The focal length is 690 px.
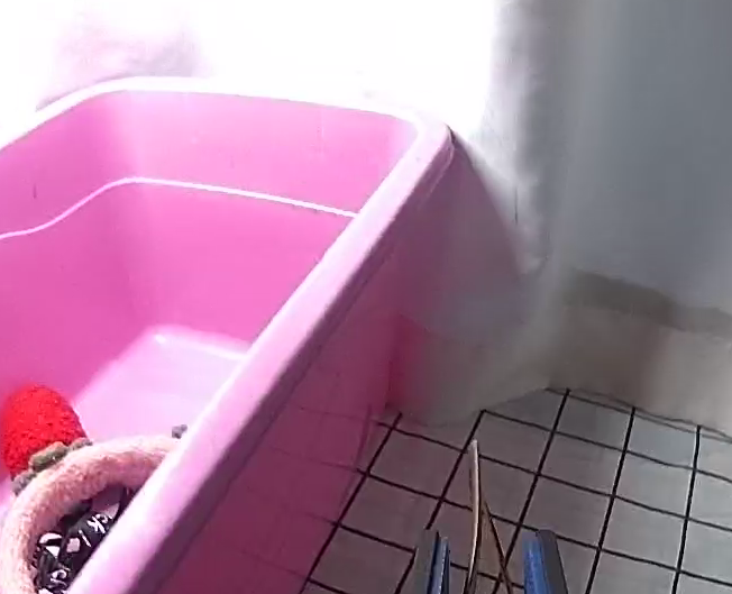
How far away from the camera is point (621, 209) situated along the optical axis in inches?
14.49

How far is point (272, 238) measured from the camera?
16.28 inches

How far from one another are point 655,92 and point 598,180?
5.8 cm

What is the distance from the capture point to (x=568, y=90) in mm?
295

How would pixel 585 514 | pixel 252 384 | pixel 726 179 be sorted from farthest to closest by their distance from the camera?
pixel 585 514 → pixel 726 179 → pixel 252 384

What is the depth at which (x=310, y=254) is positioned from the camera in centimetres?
40.6

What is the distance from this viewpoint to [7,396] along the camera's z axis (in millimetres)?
379

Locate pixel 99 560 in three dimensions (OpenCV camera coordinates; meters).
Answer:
(-0.064, 0.059, 0.145)

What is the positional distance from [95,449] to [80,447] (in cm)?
1.2

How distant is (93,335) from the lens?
0.443 meters

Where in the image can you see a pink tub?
(263, 435)

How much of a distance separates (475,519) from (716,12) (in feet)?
0.956

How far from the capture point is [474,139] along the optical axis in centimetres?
32.3

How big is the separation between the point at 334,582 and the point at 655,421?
0.234 metres

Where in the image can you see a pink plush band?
(36, 501)

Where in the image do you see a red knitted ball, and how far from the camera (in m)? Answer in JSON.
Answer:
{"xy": [42, 426], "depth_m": 0.365}

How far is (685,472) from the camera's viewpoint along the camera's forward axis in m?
0.385

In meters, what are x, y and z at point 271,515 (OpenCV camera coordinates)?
(-0.040, 0.087, 0.268)

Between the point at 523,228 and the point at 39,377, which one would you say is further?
the point at 39,377

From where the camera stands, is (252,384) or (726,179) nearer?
(252,384)
